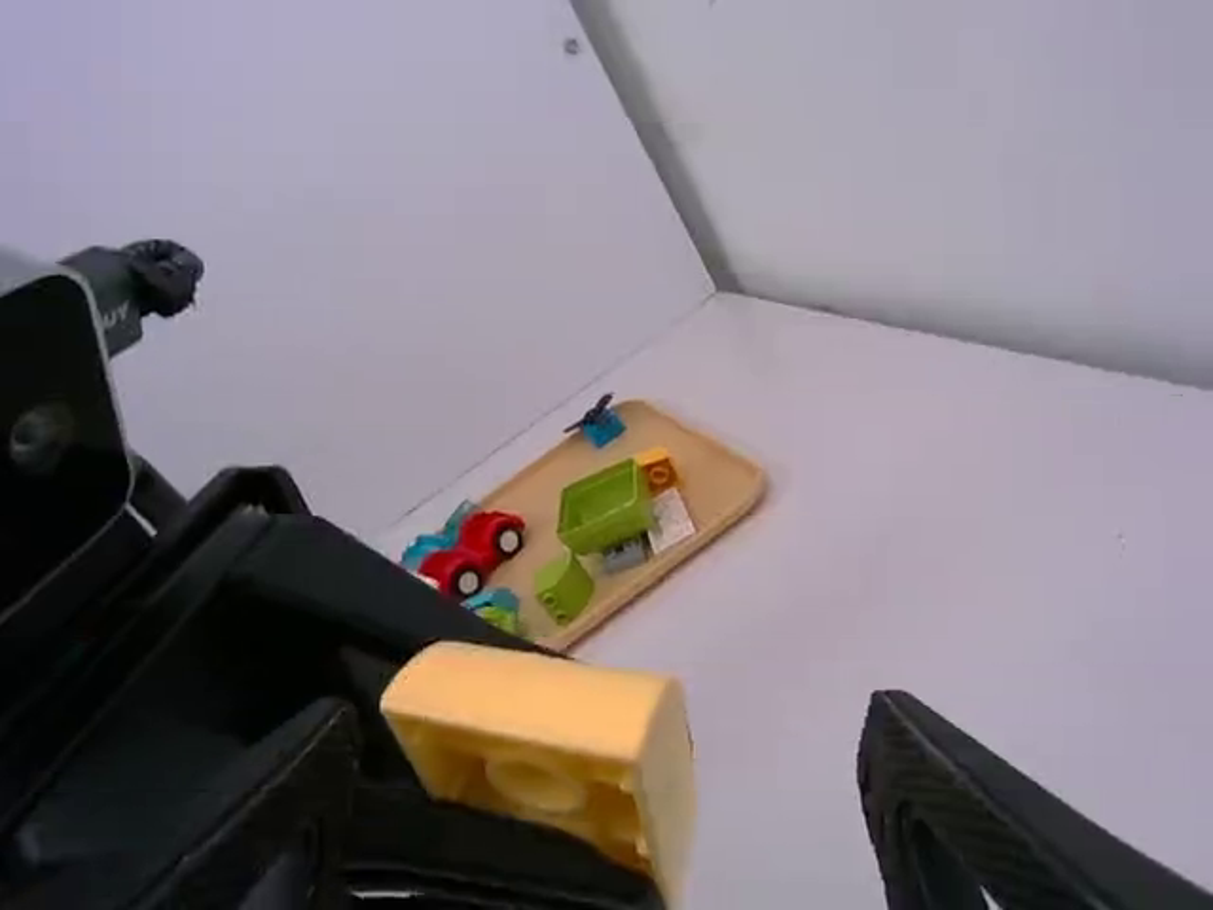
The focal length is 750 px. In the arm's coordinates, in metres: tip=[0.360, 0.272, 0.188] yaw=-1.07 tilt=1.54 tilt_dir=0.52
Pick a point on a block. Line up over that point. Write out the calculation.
Block: pixel (541, 704)
Where the gripper would land: (614, 736)
Error right in the image ~ -0.002 m
Error up in the image ~ -0.004 m
Image right, in the arm's axes = (cos(yaw), sin(yaw)) = (cos(-1.07), sin(-1.07)) = (0.480, -0.877)
Image up, in the arm's axes = (-sin(yaw), cos(yaw)) = (0.877, 0.480)
Move = error right * image right + error up * image up = -0.002 * (0.480, -0.877) + (-0.004) * (0.877, 0.480) = (-0.004, 0.000) m
Target = tip + move = (0.360, 0.272) + (-0.004, 0.000) = (0.356, 0.272) m
Distance to move = sqrt((-0.004)**2 + 0.000**2) = 0.004 m
Lined up before moving (within 0.02 m)? 0.004 < 0.02, so yes
